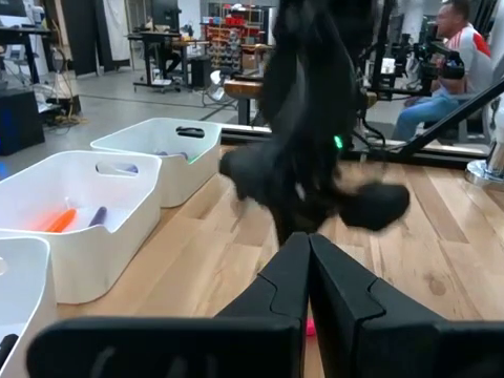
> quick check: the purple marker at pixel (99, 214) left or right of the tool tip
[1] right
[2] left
2
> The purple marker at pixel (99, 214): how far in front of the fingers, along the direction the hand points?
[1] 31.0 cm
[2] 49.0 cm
1
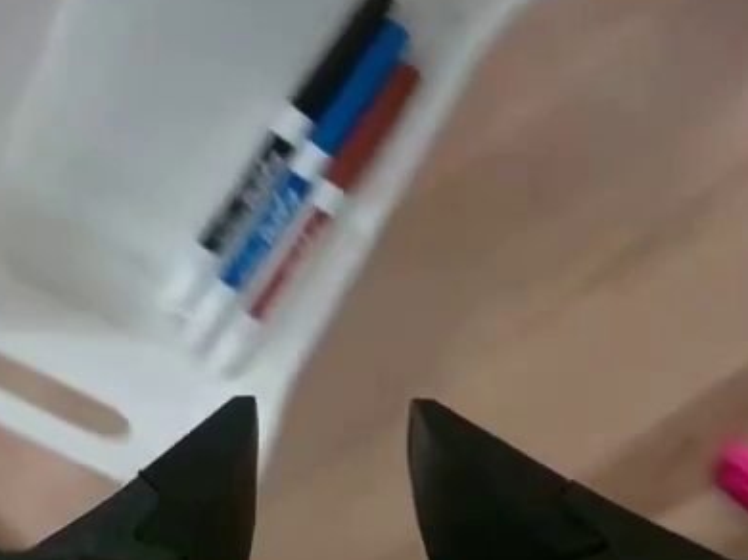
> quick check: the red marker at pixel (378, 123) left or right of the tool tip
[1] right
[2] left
1
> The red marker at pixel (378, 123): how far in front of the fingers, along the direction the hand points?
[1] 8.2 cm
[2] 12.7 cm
2
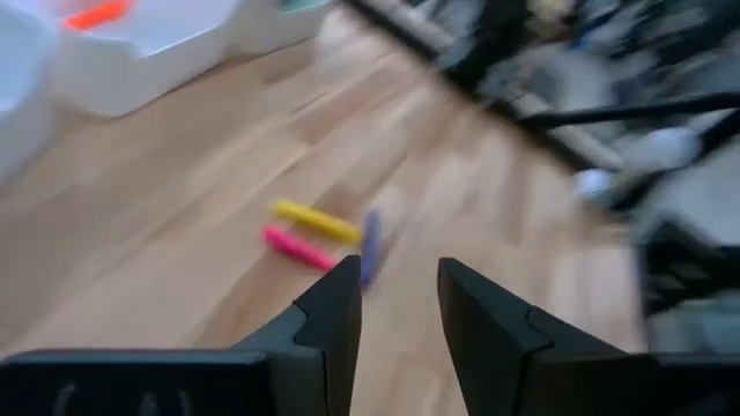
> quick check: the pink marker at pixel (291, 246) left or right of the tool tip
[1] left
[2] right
1
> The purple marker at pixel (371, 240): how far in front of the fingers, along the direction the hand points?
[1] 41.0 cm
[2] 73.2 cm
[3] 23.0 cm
3
